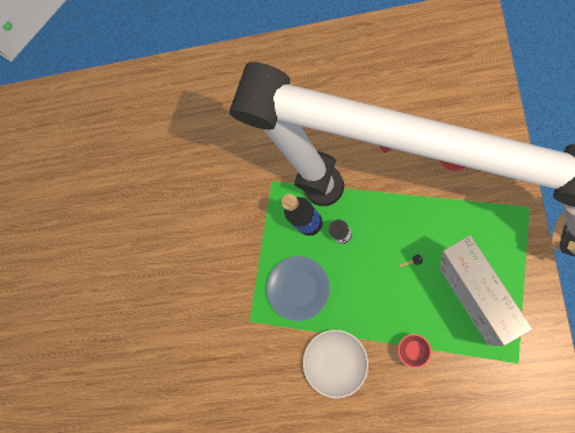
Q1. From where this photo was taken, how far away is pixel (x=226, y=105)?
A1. Approximately 5.1 feet

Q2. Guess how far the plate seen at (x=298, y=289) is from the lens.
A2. Approximately 4.7 feet

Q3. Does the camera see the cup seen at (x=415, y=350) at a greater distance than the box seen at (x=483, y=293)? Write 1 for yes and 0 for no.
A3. 1

